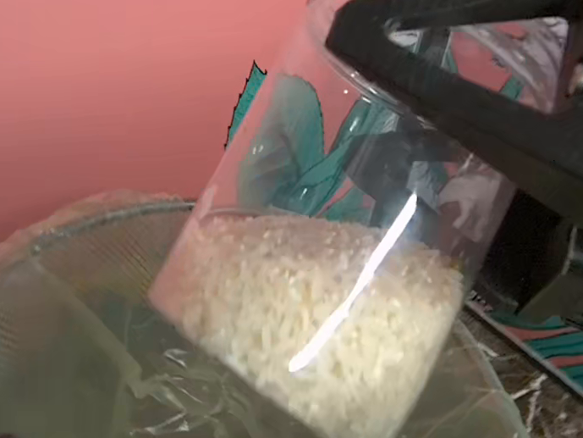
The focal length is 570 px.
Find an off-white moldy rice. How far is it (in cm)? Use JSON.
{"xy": [261, 275], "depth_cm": 14.0}
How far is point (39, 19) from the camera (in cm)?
46.3
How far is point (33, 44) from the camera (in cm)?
46.6
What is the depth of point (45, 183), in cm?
52.2
